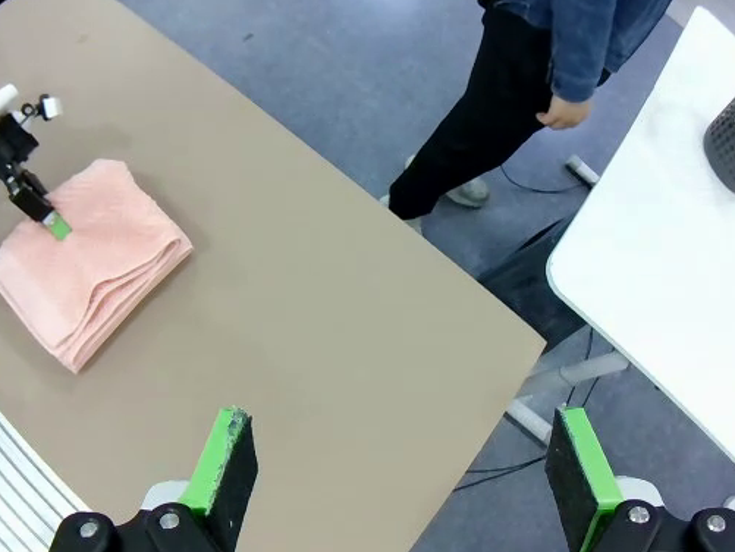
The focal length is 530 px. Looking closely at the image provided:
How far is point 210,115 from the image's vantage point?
78.4 cm

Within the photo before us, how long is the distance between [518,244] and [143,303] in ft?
4.743

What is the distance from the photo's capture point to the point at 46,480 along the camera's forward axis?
0.693m

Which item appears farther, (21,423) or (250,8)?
(250,8)

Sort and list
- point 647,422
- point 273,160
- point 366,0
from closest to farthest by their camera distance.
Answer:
point 273,160 → point 647,422 → point 366,0

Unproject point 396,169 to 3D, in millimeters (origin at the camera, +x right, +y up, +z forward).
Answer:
(102, 372, 1829)

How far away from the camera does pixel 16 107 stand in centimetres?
72.6

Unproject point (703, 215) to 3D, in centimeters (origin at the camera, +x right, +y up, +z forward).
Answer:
(69.6, 12.9, 94.4)

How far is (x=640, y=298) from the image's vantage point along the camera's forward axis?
844 mm

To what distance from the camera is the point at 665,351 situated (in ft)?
2.704

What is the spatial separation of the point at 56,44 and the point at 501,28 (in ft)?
2.684

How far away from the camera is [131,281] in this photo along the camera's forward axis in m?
0.637

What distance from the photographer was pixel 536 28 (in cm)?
84.4

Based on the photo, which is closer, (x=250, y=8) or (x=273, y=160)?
(x=273, y=160)

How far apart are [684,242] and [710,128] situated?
323 mm

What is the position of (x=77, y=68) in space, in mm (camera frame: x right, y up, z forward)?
(-500, 357, 769)

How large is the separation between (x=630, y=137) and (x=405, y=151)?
99.7 centimetres

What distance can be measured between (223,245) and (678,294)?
0.793m

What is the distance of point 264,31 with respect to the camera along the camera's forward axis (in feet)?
6.313

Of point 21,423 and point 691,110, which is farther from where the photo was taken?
point 691,110

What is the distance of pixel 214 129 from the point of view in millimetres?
777

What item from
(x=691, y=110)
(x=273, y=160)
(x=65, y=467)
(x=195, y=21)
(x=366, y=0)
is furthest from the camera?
(x=366, y=0)

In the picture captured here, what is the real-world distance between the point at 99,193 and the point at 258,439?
0.391 meters
